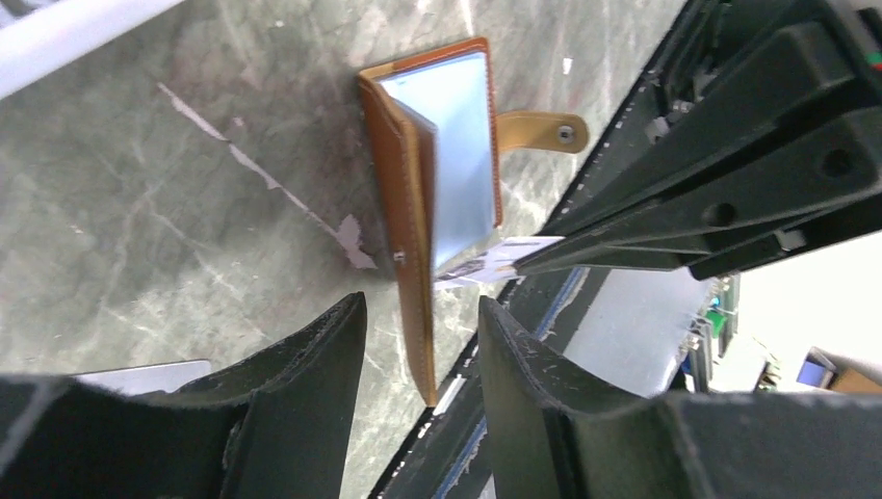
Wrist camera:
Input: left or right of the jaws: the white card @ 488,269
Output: right
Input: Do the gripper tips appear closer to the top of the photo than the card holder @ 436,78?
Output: no
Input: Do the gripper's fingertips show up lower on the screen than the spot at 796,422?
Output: no
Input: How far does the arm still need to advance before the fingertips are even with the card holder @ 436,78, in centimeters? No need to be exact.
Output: around 10 centimeters
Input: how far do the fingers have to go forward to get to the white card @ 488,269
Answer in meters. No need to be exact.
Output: around 0.03 meters
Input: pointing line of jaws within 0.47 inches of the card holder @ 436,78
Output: no
